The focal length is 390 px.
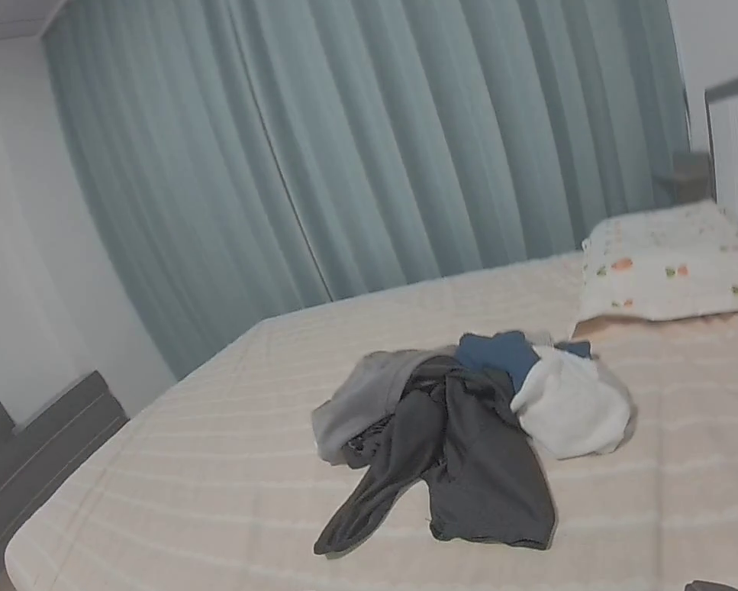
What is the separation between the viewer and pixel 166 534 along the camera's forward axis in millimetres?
616

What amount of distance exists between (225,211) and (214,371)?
100.0cm

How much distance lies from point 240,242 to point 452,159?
120.0 centimetres

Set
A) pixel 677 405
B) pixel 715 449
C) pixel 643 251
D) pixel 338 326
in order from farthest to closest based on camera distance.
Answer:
pixel 338 326, pixel 643 251, pixel 677 405, pixel 715 449

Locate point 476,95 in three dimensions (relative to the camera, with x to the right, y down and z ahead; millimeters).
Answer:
(367, -784, 1471)

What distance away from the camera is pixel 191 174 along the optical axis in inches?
85.94

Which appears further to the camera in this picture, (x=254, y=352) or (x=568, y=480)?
(x=254, y=352)

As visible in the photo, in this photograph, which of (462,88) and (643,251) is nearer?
(643,251)

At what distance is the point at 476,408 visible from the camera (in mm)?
483

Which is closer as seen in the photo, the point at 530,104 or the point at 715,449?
the point at 715,449

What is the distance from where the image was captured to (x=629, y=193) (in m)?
1.38

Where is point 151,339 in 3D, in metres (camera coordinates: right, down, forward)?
(-1.614, 0.250, 2.899)

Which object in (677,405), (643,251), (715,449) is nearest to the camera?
(715,449)

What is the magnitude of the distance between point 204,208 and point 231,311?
1.966 ft

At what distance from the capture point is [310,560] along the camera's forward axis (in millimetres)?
428

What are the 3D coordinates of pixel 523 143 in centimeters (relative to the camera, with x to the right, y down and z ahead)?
(55.9, -61.0, 145.7)

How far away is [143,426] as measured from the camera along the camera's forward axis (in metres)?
1.27

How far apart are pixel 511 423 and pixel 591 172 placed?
52.60 inches

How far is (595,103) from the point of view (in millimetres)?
1312

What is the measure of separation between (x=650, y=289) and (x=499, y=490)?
493 mm

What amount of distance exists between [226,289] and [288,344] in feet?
3.73

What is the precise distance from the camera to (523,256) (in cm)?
159.1

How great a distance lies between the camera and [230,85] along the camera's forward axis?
74.80 inches
